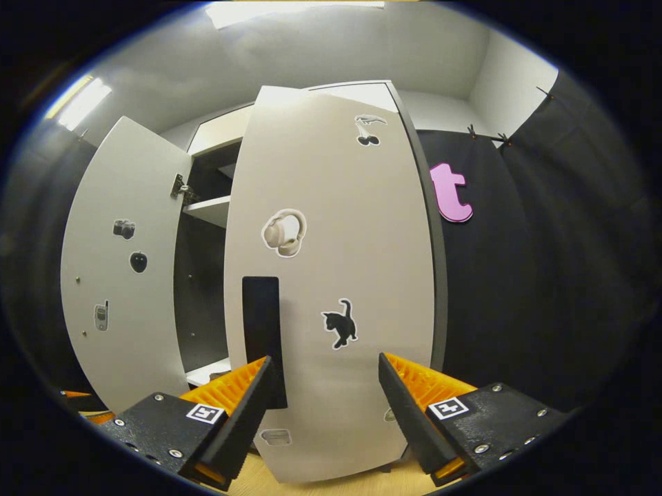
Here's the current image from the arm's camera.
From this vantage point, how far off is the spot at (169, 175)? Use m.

0.361

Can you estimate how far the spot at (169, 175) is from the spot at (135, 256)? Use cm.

21.4

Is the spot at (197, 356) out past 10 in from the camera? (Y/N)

Y

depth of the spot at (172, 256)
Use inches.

15.3

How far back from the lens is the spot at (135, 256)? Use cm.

28.5

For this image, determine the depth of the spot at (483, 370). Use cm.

56.0

